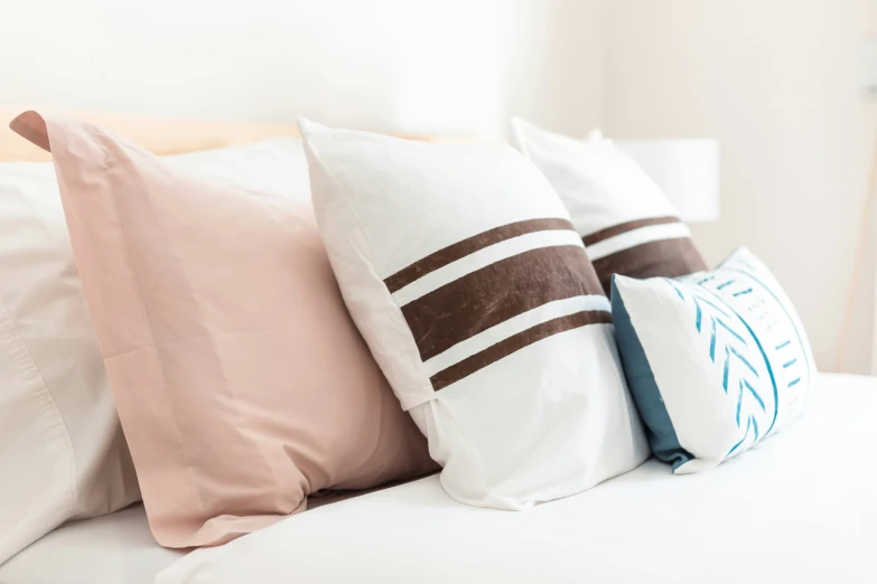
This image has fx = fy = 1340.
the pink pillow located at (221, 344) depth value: 1.65 m
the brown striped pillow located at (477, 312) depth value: 1.75 m
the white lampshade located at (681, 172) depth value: 3.24 m
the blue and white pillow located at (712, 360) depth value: 1.80 m
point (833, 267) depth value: 3.48 m
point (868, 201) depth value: 3.38 m
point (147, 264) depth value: 1.63 m
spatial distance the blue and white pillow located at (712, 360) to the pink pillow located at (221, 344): 0.65 m
